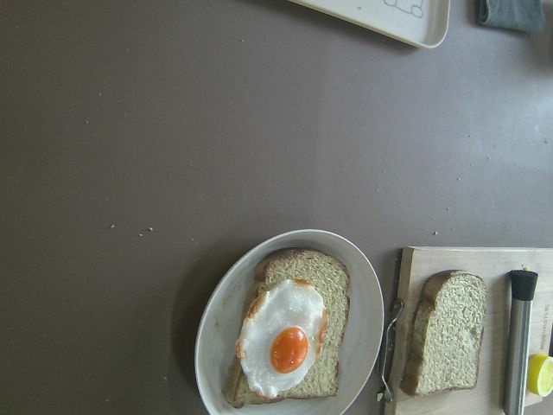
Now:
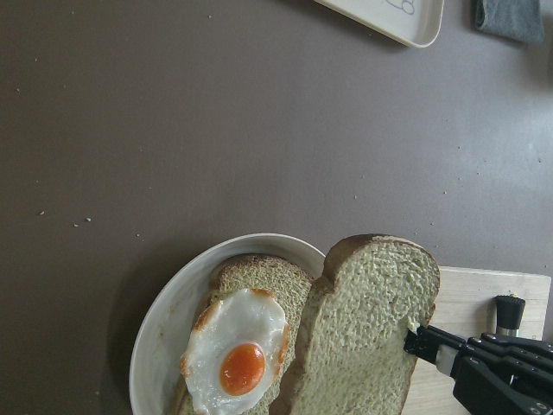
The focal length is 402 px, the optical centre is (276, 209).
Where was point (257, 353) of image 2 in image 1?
[301, 335]
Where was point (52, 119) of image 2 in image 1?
[116, 144]
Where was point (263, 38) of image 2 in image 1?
[289, 53]
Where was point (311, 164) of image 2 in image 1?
[336, 164]
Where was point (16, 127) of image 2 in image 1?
[87, 153]
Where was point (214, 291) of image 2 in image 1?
[261, 284]
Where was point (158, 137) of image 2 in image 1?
[204, 152]
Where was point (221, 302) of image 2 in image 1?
[268, 292]
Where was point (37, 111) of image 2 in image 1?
[103, 138]
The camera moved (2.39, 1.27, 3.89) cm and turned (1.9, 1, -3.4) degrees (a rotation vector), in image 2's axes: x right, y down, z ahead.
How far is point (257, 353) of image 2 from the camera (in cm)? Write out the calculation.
Match in image 1: (301, 335)
Lens distortion: small
Without the rotation = (301, 335) rotated by (-1.9, -1, 3.4) degrees = (286, 351)
Parallax in x = 286 − 257 = 29 px
Pixels from centre = 286 − 276 = 10 px
Depth = (focal length × move right − pixels from centre × move ahead) ÷ parallax = (402 × 2.39 − 10 × 3.89) ÷ 29 = (960.78 − 38.9) ÷ 29 = 921.88 ÷ 29 = 31.8 cm
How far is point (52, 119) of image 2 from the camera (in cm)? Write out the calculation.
Match in image 1: (116, 144)
Lens distortion: small
Without the rotation = (116, 144) rotated by (-1.9, -1, 3.4) degrees = (112, 148)
Parallax in x = 112 − 52 = 60 px
Pixels from centre = 112 − 276 = -164 px
Depth = (focal length × move right − pixels from centre × move ahead) ÷ parallax = (402 × 2.39 − (-164) × 3.89) ÷ 60 = (960.78 − (-637.96)) ÷ 60 = 1598.74 ÷ 60 = 26.6 cm
